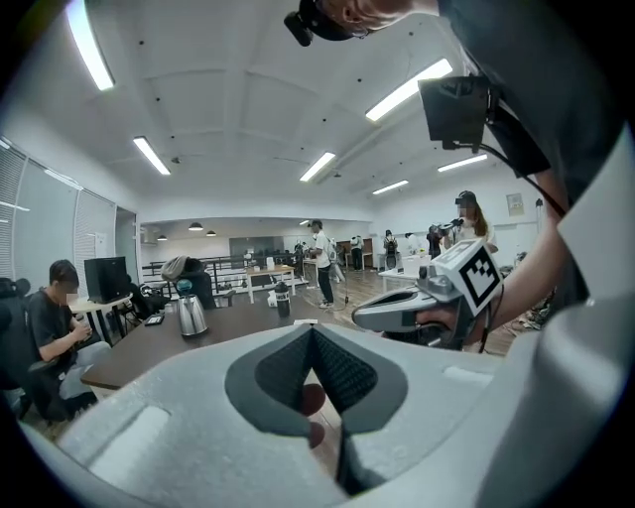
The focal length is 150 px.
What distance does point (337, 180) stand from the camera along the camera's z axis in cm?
483.7

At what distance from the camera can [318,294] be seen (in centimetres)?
373.1

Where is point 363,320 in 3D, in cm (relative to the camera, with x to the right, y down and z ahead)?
(6.5, 9.2, 18.3)

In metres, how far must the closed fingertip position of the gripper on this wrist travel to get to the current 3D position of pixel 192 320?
0.84

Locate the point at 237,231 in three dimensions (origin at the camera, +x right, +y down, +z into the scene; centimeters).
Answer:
(-330.9, -85.4, 601.7)

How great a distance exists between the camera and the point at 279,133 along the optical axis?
109.80 inches

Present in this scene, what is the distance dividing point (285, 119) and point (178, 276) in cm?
326.4

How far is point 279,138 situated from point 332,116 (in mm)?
1307

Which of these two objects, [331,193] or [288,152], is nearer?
[288,152]

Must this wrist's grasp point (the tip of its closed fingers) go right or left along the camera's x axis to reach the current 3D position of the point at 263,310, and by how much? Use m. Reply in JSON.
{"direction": "left", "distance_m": 0.371}

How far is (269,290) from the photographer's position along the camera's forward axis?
4.21m

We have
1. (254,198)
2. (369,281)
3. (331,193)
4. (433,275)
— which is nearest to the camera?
(433,275)

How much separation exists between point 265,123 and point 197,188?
7.965 ft

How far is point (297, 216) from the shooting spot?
459.5 cm

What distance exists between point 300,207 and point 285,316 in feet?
13.69

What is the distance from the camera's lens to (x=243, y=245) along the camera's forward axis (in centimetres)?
590.9

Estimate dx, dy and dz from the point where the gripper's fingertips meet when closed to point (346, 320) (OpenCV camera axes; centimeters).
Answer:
(50.9, 106.6, 214.6)

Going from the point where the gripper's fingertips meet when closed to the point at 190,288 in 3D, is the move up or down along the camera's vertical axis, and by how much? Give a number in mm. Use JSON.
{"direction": "down", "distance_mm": 157}

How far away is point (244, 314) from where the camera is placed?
3.029 ft

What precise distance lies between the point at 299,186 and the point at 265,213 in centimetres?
146.0

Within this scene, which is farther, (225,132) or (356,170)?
(356,170)

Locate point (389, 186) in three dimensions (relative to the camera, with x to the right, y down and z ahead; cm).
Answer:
(224.3, -196.8, 402.2)

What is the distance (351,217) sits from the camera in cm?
558.2

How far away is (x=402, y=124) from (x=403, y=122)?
0.178ft

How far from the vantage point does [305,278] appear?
200.33 inches

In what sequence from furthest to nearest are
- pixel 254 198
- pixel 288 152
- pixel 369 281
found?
pixel 369 281 → pixel 254 198 → pixel 288 152

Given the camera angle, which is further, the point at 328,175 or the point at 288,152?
the point at 328,175
